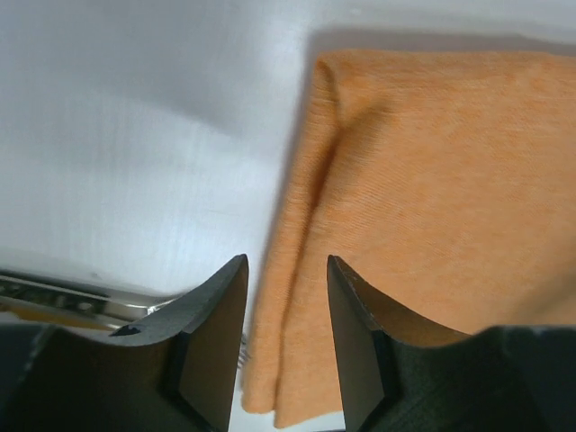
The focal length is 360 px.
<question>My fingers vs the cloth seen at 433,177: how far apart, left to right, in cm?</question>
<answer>9.1 cm to the right</answer>
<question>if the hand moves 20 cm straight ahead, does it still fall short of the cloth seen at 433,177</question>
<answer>no</answer>
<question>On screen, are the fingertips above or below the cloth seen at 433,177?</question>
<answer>below</answer>
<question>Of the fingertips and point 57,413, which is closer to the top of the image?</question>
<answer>the fingertips</answer>
